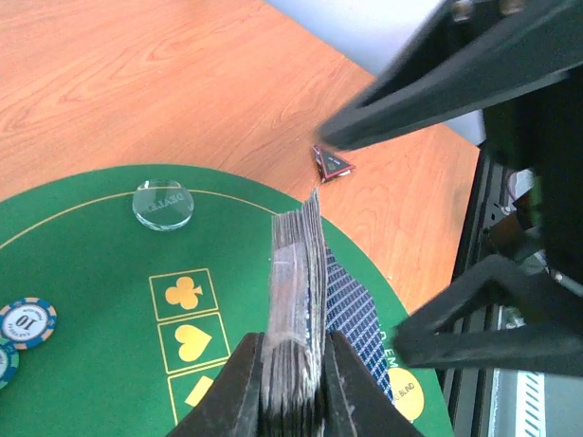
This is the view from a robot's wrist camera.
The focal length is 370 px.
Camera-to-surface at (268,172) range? Approximately 47.3 centimeters.
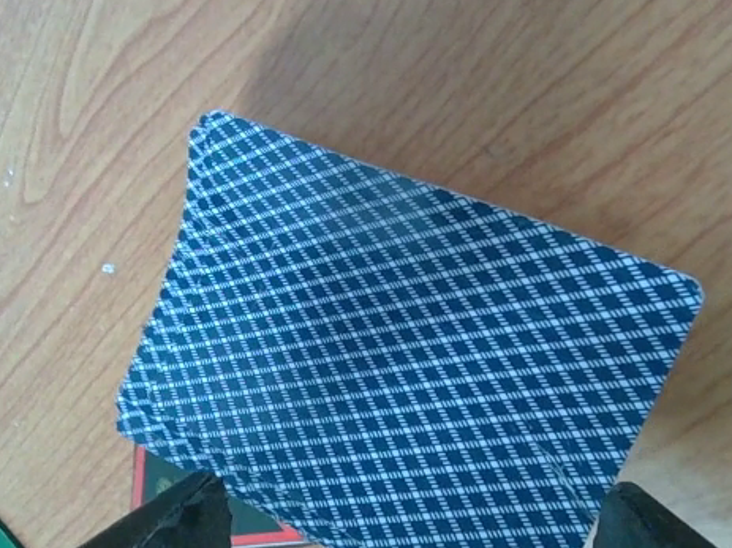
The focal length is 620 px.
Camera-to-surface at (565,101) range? Approximately 10.7 centimeters.
